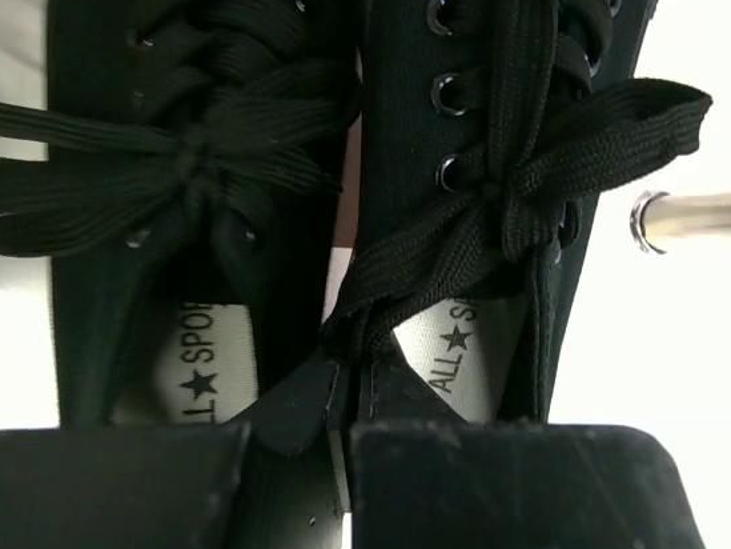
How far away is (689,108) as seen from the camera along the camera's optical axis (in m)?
0.096

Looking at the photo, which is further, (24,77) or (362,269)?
(24,77)

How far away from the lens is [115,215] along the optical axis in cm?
9.9

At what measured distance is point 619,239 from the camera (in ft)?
0.724

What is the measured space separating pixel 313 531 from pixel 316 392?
0.027 m

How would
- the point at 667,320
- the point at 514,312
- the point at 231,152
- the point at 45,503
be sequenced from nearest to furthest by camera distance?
the point at 45,503, the point at 231,152, the point at 514,312, the point at 667,320

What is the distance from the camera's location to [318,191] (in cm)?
11.5

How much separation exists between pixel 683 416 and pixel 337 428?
0.325 m

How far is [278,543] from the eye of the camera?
52mm

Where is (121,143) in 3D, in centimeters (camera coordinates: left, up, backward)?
(4.4, 2.4, -9.4)

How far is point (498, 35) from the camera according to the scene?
9.9 centimetres

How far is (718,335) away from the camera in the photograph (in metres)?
0.324

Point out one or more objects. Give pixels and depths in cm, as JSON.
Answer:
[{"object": "metal shelf leg", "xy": [719, 213], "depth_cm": 18.6}]

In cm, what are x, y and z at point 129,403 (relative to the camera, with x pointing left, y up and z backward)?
(6.8, -3.7, -15.2)

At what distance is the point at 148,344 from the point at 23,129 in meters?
0.072

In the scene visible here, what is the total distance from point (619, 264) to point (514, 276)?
0.438 ft

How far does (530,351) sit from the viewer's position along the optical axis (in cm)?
11.6

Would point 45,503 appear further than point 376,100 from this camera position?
No
